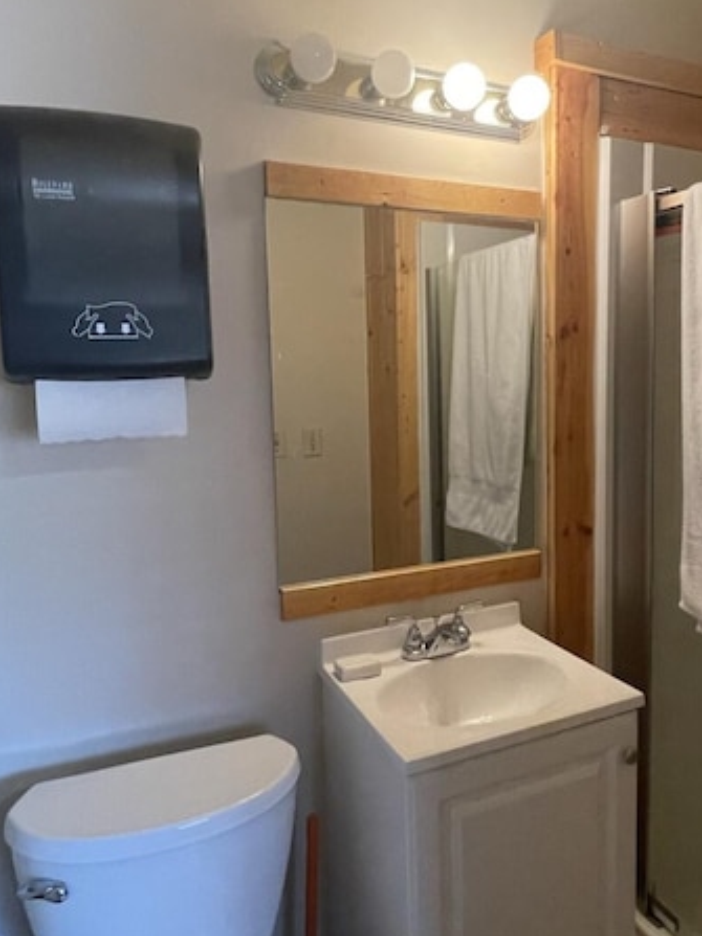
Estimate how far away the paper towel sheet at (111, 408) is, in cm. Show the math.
Edge pixels: (35, 413), (188, 409)
Physical size ≈ 26.3 cm
Apparent size = √((188 − 35)² + (413 − 409)²) = 153 px
Focal length ≈ 730 px
Depth = focal length × physical size / apparent size = 730 × 26.3 / 153 = 125.5 cm
